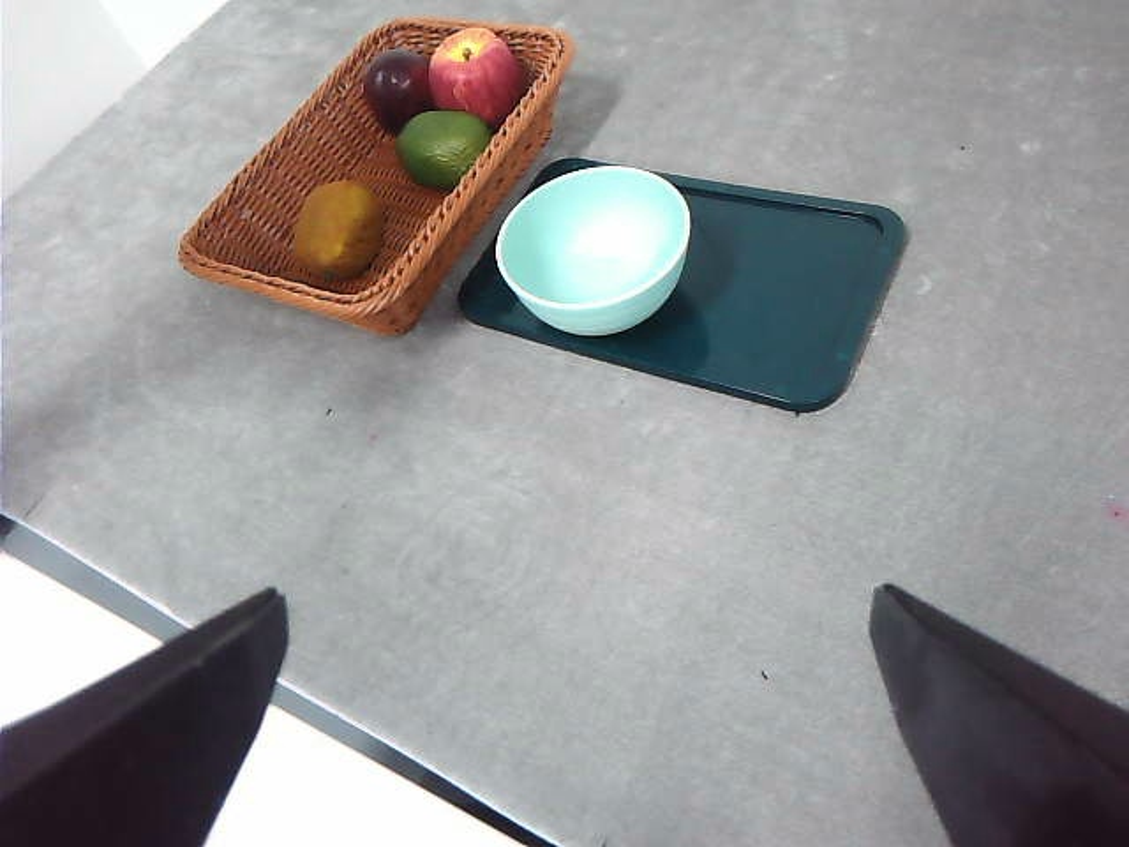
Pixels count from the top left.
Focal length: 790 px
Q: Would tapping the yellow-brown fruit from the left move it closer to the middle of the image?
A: yes
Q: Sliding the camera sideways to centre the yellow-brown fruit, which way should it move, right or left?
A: left
